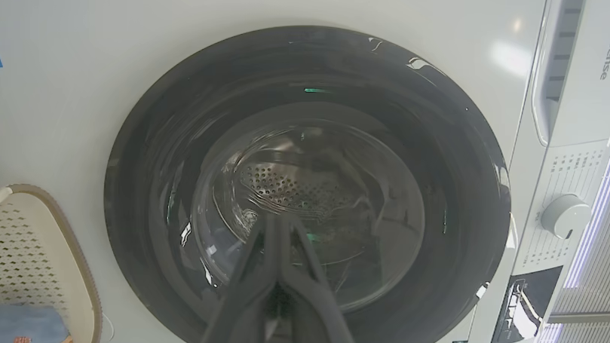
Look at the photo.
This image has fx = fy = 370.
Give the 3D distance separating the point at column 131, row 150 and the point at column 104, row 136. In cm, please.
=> Around 6.0 cm
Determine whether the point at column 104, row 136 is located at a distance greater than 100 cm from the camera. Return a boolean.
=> False
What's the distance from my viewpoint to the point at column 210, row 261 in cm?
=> Around 52.6 cm
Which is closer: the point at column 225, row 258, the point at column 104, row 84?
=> The point at column 104, row 84
